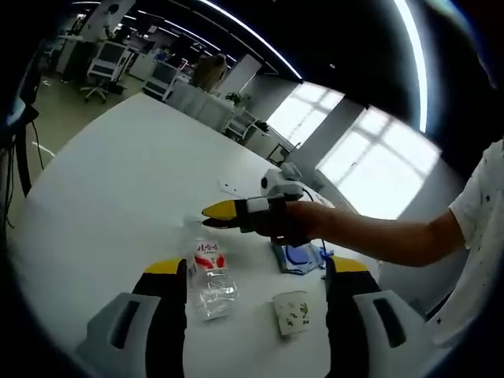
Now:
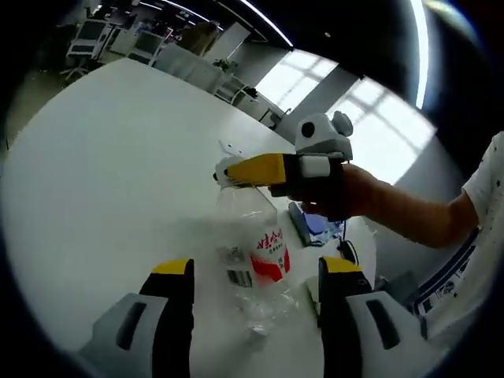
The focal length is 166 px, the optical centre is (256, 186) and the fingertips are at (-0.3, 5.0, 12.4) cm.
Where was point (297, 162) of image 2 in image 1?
[245, 204]
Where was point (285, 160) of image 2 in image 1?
[236, 204]
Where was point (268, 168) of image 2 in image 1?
[227, 210]
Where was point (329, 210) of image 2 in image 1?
[289, 237]
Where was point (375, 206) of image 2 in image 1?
[326, 228]
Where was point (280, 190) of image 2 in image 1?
[246, 227]
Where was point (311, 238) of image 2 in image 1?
[288, 266]
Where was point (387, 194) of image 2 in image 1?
[336, 218]
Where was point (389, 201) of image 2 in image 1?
[340, 223]
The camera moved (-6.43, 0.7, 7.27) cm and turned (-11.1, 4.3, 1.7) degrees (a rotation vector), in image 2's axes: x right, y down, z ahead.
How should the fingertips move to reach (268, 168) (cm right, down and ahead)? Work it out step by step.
Match in image 1: (227, 210)
Lens distortion: small
With the camera's turn undone = (227, 210) rotated by (11.1, -4.3, -1.7) degrees = (215, 179)
Disparity in x = 215 - 268 = -53 px
Pixels from centre = 215 - 256 = -41 px
Depth = (focal length * move right - pixels from centre * move ahead) / disparity = (166 * (-6.43) - (-41) * 7.27) / (-53) = (-1067.38 - (-298.07)) / (-53) = -769.31 / (-53) = 14.5 cm
Right of the camera = (x - centre x) * depth / focal length = (268 - 256) * 14.5 / 166 = 1.0 cm
Down from the camera = (y - centre y) * depth / focal length = (168 - 186) * 14.5 / 166 = -1.6 cm
From the fingertips = (right, down, depth) - fingertips = (1.0, -1.6, 14.5) - (-0.3, 5.0, 12.4) = (1.3, -6.6, 2.1) cm
Between the fingers? no
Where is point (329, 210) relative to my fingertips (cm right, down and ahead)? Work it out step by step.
Match in image 1: (289, 237)
Lens distortion: small
With the camera's turn undone = (289, 237) rotated by (11.1, -4.3, -1.7) degrees = (276, 202)
Disparity in x = 276 - 329 = -53 px
Pixels from centre = 276 - 256 = 20 px
Depth = (focal length * move right - pixels from centre * move ahead) / disparity = (166 * (-6.43) - 20 * 7.27) / (-53) = (-1067.38 - 145.4) / (-53) = -1212.78 / (-53) = 22.9 cm
Right of the camera: about 10.9 cm
Down from the camera: about 3.5 cm
From the fingertips = (right, down, depth) - fingertips = (10.9, 3.5, 22.9) - (-0.3, 5.0, 12.4) = (11.2, -1.5, 10.5) cm
Between the fingers? no
